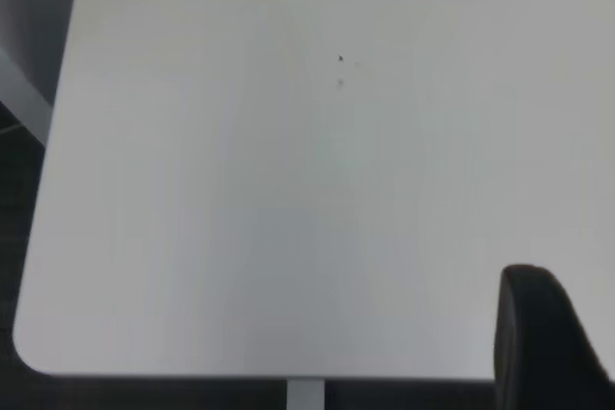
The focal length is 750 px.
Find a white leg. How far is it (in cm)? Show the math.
Location: (304, 393)
Edge pixels: (287, 406), (323, 406)
Size in the image = 323 - 287 = 36 px
Real size ~ 5.8 cm
Depth = focal length * real size / size in the image = 750 * 5.8 / 36 = 120.8 cm
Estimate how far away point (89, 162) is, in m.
0.541
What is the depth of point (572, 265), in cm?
49.7
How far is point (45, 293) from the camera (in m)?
0.504
